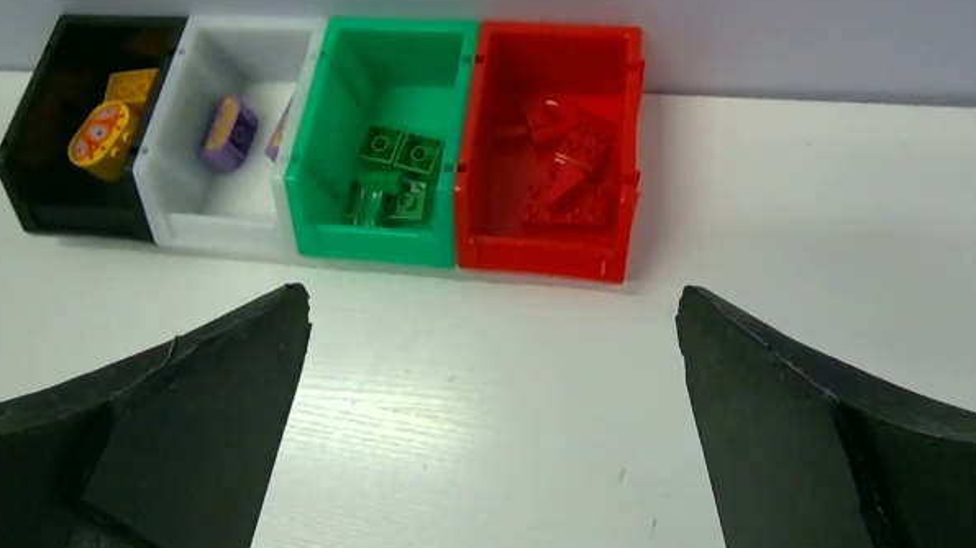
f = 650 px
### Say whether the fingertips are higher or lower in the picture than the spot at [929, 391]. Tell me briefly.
In the picture, the fingertips appear higher than the spot at [929, 391].

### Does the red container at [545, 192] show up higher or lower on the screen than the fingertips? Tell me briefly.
In the photo, the red container at [545, 192] appears higher than the fingertips.

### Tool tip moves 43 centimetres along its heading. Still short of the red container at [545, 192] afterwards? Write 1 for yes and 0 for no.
0

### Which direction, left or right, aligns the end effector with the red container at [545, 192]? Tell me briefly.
Right, I think.

